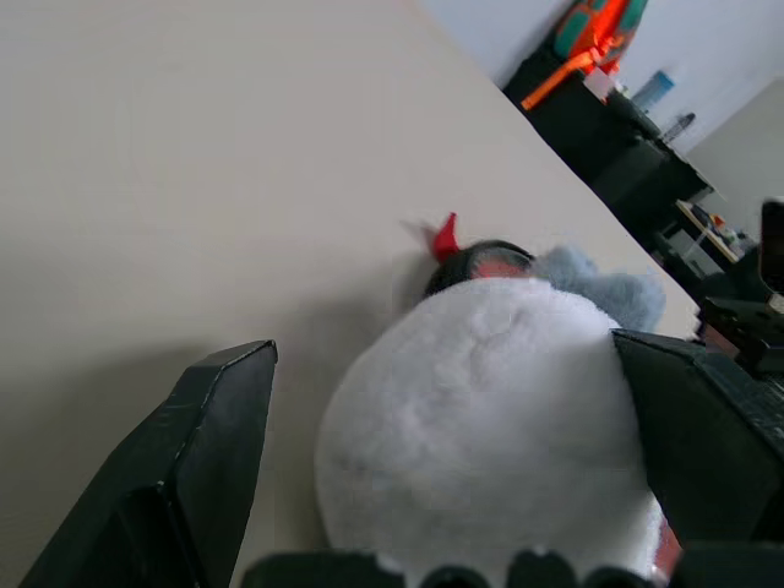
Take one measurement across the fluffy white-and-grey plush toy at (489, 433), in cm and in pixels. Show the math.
Physical span ≈ 6.0 cm
Edge pixels: (317, 448), (636, 421)
Apparent span = √((636 − 317)² + (448 − 421)²) = 320 px
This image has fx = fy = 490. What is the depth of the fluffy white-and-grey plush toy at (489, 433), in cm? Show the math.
Depth = focal length × physical span ÷ apparent span = 490 × 6.0 ÷ 320 = 9.2 cm
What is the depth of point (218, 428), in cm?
7.1
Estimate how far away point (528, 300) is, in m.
0.096
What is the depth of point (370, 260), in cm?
19.3
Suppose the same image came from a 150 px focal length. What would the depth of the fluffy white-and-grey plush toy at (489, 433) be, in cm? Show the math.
Depth = focal length × physical span ÷ apparent span = 150 × 6.0 ÷ 320 = 2.8 cm
